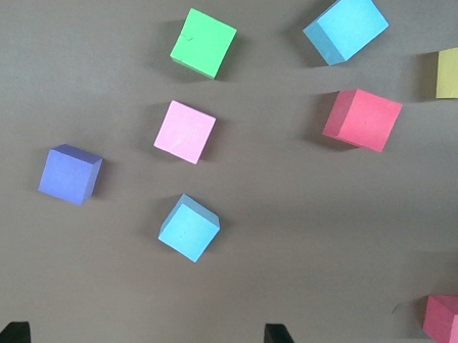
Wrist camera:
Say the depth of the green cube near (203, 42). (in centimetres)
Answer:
Roughly 47.0 cm
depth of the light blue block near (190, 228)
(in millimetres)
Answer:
Roughly 526 mm
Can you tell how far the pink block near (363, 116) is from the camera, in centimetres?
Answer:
Roughly 48.1 cm
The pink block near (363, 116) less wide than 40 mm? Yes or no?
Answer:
No
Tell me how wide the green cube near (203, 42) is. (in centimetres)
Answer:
Roughly 5.8 cm
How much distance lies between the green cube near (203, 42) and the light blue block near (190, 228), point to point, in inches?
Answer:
Roughly 9.2 in
